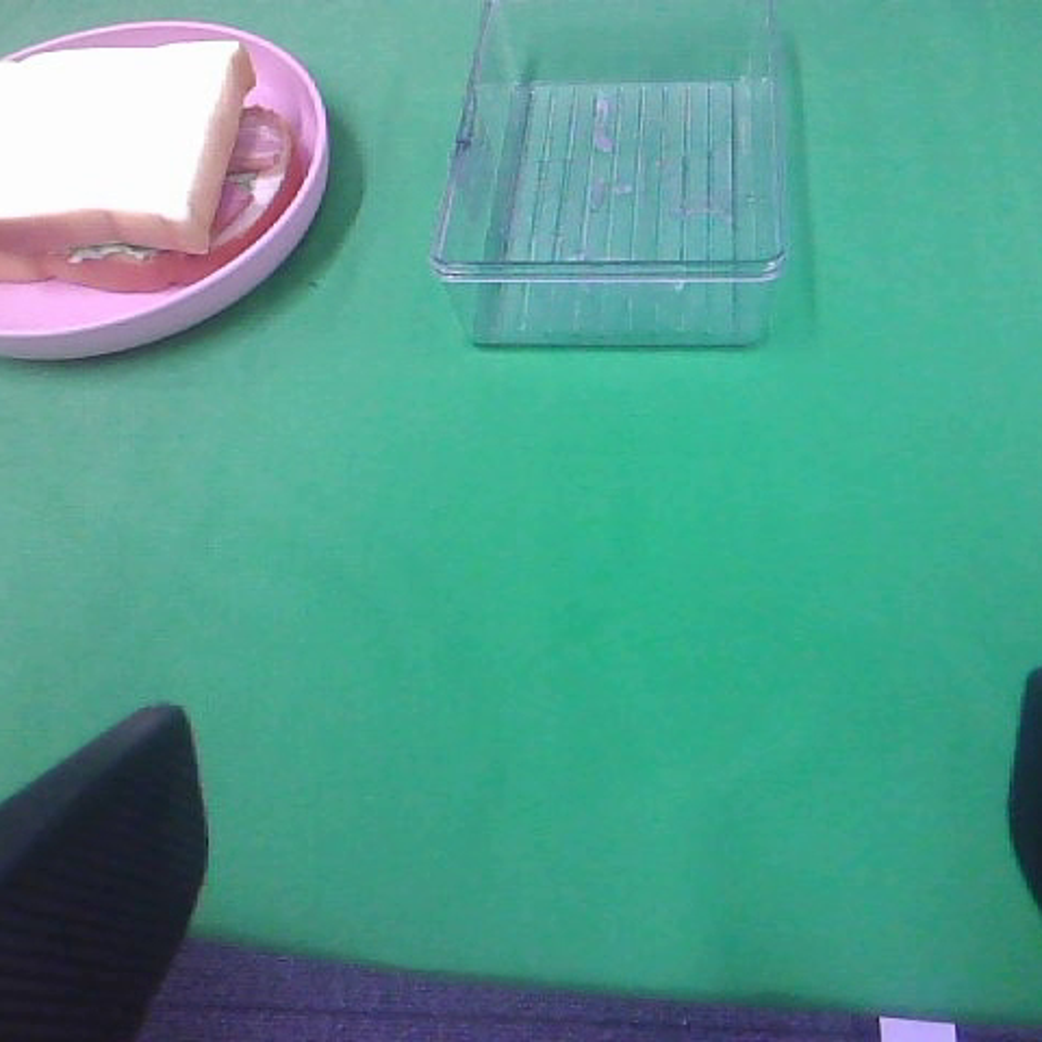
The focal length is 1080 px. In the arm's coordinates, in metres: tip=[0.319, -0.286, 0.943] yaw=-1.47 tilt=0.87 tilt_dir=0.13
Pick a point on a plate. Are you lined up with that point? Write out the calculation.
Plate: at (33, 320)
Where the gripper would land if lowered vertically: (588, 956)
Offset right in the picture ≈ -0.228 m
Offset up in the picture ≈ 0.246 m
Picture right, in the arm's axes = (cos(yaw), sin(yaw)) = (cos(-1.47), sin(-1.47)) = (0.101, -0.995)
Picture up, in the arm's axes = (-sin(yaw), cos(yaw)) = (0.995, 0.101)
Move = offset right · picture right + offset up · picture up = -0.228 · (0.101, -0.995) + 0.246 · (0.995, 0.101) = (0.222, 0.252) m
Target = tip + move = (0.319, -0.286) + (0.222, 0.252) = (0.541, -0.034) m
Distance to move = √(0.222² + 0.252²) = 0.336 m
Lined up (within 0.02 m)? 0.336 ≥ 0.02, so no
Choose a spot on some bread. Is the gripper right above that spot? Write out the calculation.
Bread: at (57, 150)
Where the gripper would land if lowered vertically: (588, 956)
Offset right in the picture ≈ -0.225 m
Offset up in the picture ≈ 0.318 m
Picture right, in the arm's axes = (cos(yaw), sin(yaw)) = (cos(-1.47), sin(-1.47)) = (0.101, -0.995)
Picture up, in the arm's axes = (-sin(yaw), cos(yaw)) = (0.995, 0.101)
Move = offset right · picture right + offset up · picture up = -0.225 · (0.101, -0.995) + 0.318 · (0.995, 0.101) = (0.294, 0.256) m
Target = tip + move = (0.319, -0.286) + (0.294, 0.256) = (0.613, -0.030) m
Distance to move = √(0.294² + 0.256²) = 0.390 m
Lined up (within 0.02 m)? 0.390 ≥ 0.02, so no
